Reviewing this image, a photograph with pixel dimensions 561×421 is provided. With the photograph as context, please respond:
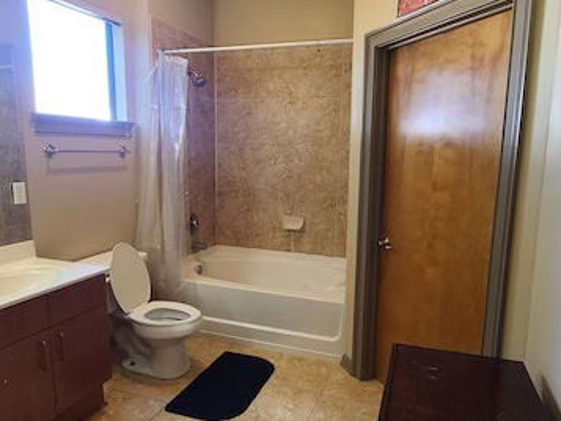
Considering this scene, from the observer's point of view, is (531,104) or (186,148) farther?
(186,148)

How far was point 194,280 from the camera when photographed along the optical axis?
3.14 metres

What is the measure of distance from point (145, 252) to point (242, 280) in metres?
0.93

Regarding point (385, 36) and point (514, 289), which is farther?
point (385, 36)

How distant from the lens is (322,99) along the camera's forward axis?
3.40 meters

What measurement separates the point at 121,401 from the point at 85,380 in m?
0.35

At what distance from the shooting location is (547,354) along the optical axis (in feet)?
3.86

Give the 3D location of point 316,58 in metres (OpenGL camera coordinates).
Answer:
(0.30, 1.23, -3.38)

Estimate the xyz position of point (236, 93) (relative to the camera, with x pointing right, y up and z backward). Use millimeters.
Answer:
(-381, 1025, -3656)

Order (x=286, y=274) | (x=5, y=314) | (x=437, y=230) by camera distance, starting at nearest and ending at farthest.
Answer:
(x=5, y=314) → (x=437, y=230) → (x=286, y=274)

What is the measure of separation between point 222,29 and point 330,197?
1.76m

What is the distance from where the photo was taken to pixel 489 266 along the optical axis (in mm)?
1590

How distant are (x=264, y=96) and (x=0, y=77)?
195cm

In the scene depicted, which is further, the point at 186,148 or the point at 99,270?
the point at 186,148

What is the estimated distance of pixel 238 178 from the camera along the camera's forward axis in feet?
12.3

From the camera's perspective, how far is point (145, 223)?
3059mm

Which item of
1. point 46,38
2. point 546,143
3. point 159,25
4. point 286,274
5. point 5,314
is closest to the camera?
point 546,143

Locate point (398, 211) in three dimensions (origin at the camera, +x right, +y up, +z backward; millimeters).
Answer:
(633, -5, -2205)

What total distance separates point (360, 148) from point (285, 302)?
1.22 metres

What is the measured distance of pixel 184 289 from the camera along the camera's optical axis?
10.3 ft

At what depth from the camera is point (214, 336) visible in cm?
311

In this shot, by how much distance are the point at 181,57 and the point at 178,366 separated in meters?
2.23

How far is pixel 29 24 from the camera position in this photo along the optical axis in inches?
88.0
